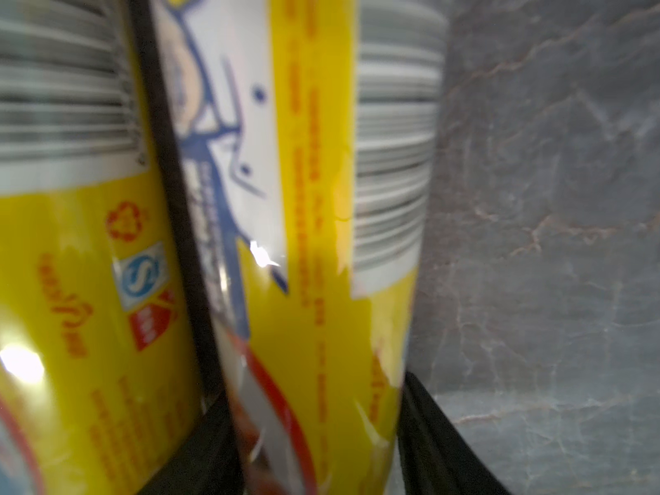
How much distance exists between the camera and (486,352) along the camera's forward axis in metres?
0.094

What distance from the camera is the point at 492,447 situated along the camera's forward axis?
0.372 ft

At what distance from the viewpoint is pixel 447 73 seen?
0.063 metres

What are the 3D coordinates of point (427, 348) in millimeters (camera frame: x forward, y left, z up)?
(93, -32, -31)

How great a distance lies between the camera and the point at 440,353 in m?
0.094

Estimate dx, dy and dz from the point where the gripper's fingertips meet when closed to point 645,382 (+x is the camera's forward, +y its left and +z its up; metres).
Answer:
(0.005, -0.112, 0.005)

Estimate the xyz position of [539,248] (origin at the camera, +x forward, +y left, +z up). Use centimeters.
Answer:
(8.0, -5.9, 0.0)

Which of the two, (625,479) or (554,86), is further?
(625,479)

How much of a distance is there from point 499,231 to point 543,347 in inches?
1.77

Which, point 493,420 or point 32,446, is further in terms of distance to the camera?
point 493,420

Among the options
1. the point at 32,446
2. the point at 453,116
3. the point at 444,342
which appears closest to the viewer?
the point at 32,446

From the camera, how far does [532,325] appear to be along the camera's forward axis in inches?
3.57

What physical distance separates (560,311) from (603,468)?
3.26 inches

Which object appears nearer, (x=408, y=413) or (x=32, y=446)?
(x=32, y=446)

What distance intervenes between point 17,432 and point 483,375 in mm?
118

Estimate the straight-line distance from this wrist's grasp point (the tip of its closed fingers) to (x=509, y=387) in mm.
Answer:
66

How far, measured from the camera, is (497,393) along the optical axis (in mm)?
102

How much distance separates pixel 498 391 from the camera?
0.102 meters

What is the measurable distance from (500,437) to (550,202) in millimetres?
87

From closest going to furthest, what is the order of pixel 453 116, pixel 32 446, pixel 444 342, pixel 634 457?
pixel 32 446 < pixel 453 116 < pixel 444 342 < pixel 634 457

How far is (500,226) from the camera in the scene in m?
0.077

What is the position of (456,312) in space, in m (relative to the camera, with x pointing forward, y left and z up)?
(0.088, -0.039, -0.019)

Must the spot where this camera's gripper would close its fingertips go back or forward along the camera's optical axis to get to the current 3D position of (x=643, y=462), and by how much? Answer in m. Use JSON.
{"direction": "forward", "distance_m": 0.022}

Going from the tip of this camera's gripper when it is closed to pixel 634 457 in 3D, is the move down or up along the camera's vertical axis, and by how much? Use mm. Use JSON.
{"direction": "down", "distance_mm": 29}

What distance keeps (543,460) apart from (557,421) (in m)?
0.022

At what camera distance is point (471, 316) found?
8.9cm
